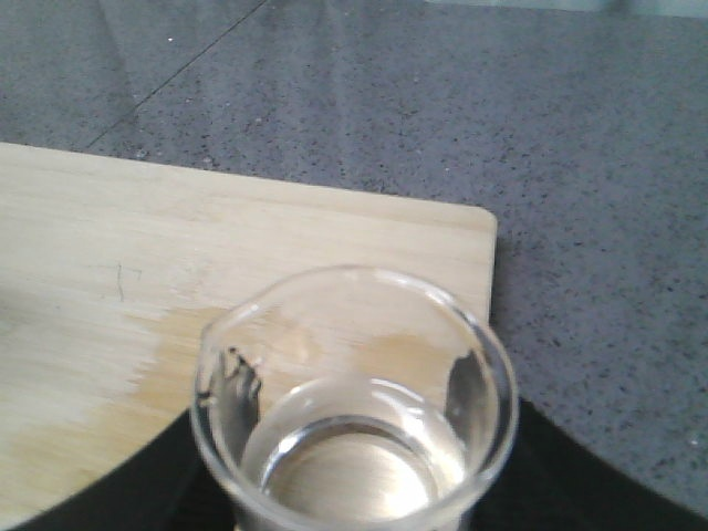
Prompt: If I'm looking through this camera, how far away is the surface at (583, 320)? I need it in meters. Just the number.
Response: 0.197

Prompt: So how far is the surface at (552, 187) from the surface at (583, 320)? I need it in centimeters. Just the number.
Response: 8.7

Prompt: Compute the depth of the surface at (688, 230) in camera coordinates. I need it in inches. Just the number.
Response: 9.3

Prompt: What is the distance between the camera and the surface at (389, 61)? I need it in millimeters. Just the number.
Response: 385

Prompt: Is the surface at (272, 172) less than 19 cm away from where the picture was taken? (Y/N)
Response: N.

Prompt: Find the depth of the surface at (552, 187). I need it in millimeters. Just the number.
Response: 262

